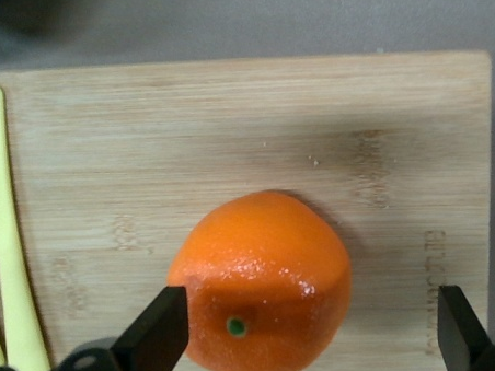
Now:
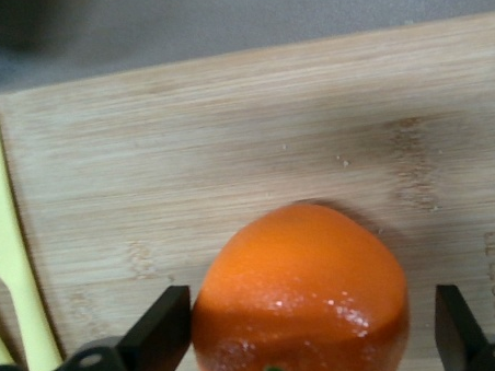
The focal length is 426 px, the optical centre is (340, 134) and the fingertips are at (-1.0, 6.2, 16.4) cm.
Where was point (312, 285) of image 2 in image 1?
[273, 255]
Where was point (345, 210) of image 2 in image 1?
[309, 203]
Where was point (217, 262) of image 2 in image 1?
[193, 231]
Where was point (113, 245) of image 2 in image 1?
[100, 217]
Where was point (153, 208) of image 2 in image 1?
[142, 187]
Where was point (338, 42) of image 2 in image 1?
[320, 60]
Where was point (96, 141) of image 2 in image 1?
[96, 123]
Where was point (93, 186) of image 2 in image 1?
[88, 163]
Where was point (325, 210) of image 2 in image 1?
[291, 199]
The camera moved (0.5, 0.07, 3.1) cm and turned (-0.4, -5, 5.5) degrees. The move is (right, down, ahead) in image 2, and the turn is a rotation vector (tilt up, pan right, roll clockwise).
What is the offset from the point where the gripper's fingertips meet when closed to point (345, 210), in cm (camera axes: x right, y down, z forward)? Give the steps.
In image 1: (309, 203)
Lens distortion: small
With the camera's turn undone = (309, 203) rotated by (0.4, 5, -5.5) degrees = (353, 201)
Disparity in y = 201 - 210 = -9 px, too small to triangulate
Depth ~ 17.4 cm
Right of the camera = (x - centre x) * depth / focal length = (345 - 340) * 17.4 / 426 = 0.2 cm
Down from the camera = (y - centre y) * depth / focal length = (210 - 134) * 17.4 / 426 = 3.1 cm
Offset = (right, down, depth) - fingertips = (0.2, 3.1, 17.4) - (-1.0, 6.2, 16.4) = (1.2, -3.1, 1.0) cm
If I closed now, would that point be between the fingertips? no
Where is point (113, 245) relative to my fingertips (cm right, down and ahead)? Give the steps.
In image 1: (100, 217)
Lens distortion: small
With the camera's turn undone = (100, 217) rotated by (0.4, 5, -5.5) degrees = (155, 230)
Disparity in x = 155 - 113 = 42 px
Pixels from centre = 155 - 340 = -185 px
Depth = (focal length * move right - pixels from centre * move ahead) / disparity = (426 * 0.5 - (-185) * 3.1) / 42 = (213 - (-573.5)) / 42 = 786.5 / 42 = 18.7 cm
Right of the camera = (x - centre x) * depth / focal length = (113 - 340) * 18.7 / 426 = -10.0 cm
Down from the camera = (y - centre y) * depth / focal length = (245 - 134) * 18.7 / 426 = 4.9 cm
Offset = (right, down, depth) - fingertips = (-10.0, 4.9, 18.7) - (-1.0, 6.2, 16.4) = (-9.0, -1.3, 2.3) cm
If I closed now, would that point be between the fingertips? no
